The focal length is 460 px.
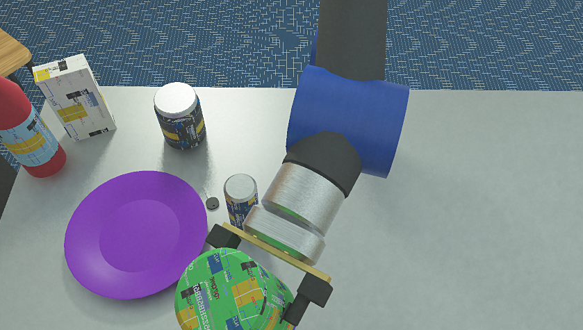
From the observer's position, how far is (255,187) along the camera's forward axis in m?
0.727

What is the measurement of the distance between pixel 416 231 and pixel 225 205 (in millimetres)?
352

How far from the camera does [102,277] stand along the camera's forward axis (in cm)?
76.6

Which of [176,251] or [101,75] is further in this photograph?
[101,75]

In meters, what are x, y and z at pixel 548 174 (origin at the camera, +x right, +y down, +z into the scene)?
(0.506, 0.018, 0.908)

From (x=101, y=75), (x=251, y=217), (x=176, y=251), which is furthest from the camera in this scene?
(x=101, y=75)

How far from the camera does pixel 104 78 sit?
2274 millimetres

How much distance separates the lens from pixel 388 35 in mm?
2477

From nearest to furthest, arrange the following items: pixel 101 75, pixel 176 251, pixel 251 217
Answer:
pixel 251 217 → pixel 176 251 → pixel 101 75

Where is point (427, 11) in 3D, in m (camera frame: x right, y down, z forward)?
(0.765, -0.862, 2.591)

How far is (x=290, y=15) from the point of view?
100.43 inches

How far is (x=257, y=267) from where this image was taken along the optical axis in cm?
36.3

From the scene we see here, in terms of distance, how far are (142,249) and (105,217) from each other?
96mm

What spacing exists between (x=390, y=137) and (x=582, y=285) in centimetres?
59.6

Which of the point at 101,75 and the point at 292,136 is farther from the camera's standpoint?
the point at 101,75

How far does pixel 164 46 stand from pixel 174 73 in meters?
0.202

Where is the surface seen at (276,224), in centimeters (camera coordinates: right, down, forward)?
(-1.4, 5.4, 41.5)

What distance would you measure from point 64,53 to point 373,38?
2.316 m

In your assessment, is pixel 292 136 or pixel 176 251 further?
pixel 176 251

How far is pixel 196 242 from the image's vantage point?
797 mm

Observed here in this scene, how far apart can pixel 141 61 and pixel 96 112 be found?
1.558m

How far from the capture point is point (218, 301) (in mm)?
354

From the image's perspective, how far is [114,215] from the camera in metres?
0.838
